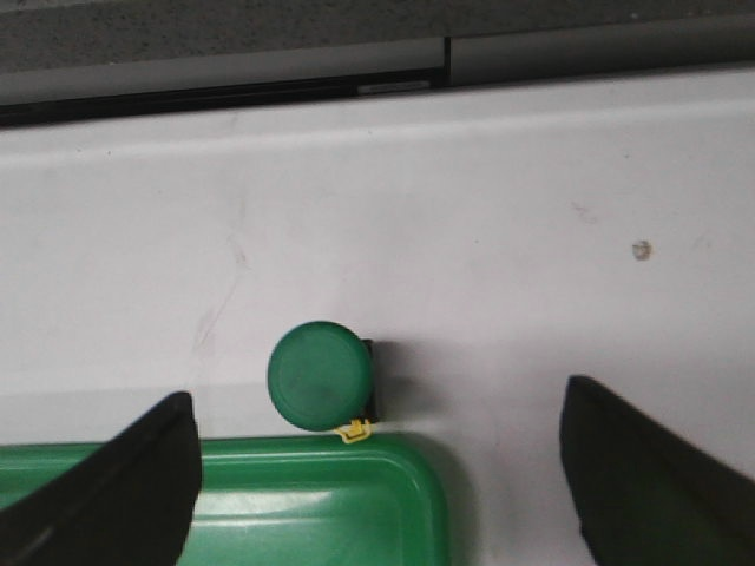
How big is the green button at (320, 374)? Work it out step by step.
Actual span ≈ 3.8 cm
Edges: (320, 321), (320, 430)
Apparent span = 430 - 321 = 109 px
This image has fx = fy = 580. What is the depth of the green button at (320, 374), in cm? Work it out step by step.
Depth = focal length * actual span / apparent span = 580 * 3.8 / 109 = 20.2 cm
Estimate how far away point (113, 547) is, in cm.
7.8
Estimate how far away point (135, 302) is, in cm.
30.3
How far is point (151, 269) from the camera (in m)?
0.307
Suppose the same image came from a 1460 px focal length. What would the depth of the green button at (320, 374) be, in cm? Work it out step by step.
Depth = focal length * actual span / apparent span = 1460 * 3.8 / 109 = 50.9 cm
